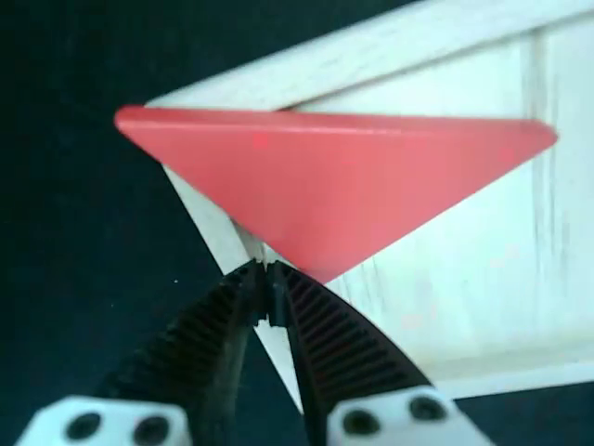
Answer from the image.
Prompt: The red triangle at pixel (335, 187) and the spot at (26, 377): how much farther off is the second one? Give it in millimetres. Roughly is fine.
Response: Compared with the red triangle at pixel (335, 187), the spot at (26, 377) is farther from the lens by 52 millimetres.

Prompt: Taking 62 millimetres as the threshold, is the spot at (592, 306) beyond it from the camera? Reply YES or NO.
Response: YES

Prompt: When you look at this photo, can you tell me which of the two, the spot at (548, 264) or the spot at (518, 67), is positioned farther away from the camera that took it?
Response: Comparing how far the spot at (548, 264) and the spot at (518, 67) are from the camera, the farther is the spot at (548, 264).

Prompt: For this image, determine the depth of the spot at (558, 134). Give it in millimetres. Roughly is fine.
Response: Seen from the camera, the spot at (558, 134) lies at a depth of 102 millimetres.

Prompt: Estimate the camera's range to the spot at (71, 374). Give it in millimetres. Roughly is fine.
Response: Looking through the camera, the spot at (71, 374) is about 161 millimetres away.

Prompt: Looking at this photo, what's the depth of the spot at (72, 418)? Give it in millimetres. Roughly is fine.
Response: Looking through the camera, the spot at (72, 418) is about 73 millimetres away.

